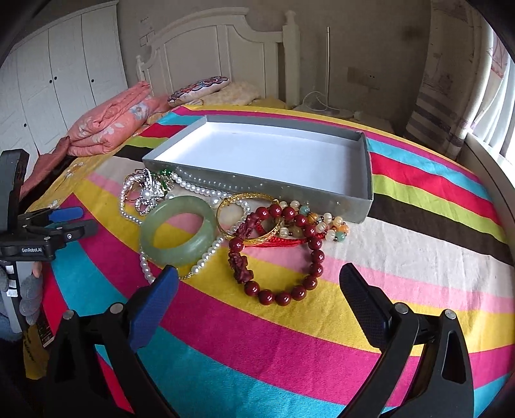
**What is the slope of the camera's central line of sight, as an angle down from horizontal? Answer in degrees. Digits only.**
45

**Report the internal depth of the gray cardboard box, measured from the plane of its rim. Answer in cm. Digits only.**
2.9

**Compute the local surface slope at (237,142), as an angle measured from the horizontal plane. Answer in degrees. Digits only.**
0

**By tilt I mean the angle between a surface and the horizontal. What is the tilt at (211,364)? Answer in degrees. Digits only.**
0

